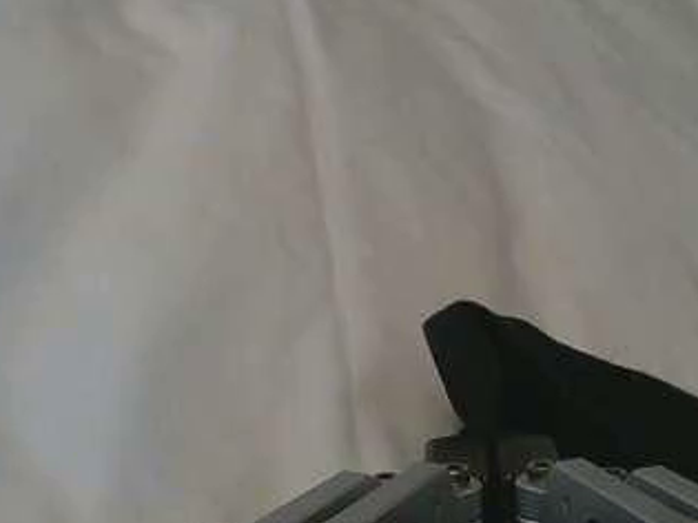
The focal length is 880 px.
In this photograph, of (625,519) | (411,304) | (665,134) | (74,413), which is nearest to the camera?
(625,519)

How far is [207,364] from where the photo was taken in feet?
0.84

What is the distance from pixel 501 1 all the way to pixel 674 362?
0.29 m

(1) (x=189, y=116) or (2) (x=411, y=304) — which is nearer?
(2) (x=411, y=304)

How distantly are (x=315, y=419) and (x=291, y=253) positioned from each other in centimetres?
6.7

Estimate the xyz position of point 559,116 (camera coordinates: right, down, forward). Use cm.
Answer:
(11.3, -7.8, 45.8)

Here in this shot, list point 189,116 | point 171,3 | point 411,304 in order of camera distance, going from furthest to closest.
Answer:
point 171,3 > point 189,116 > point 411,304

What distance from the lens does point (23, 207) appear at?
27.7 cm

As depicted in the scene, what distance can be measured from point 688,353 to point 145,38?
261 millimetres

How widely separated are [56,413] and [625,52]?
0.46m

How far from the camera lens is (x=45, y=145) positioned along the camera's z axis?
0.980 feet

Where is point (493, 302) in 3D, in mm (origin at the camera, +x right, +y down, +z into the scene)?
(54, 15, 326)

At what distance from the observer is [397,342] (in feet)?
0.96

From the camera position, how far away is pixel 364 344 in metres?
0.28

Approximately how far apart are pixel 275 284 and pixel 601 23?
15.48 inches

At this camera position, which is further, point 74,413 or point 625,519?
point 74,413

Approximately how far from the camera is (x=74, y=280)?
0.870ft

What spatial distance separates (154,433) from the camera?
0.24 m

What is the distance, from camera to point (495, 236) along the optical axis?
35.6 cm

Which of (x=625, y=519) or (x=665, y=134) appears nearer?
(x=625, y=519)

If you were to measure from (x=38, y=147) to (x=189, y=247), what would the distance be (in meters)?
0.06

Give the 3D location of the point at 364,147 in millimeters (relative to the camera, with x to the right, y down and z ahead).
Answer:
(7, -47, 362)

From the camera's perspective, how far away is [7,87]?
0.31 metres
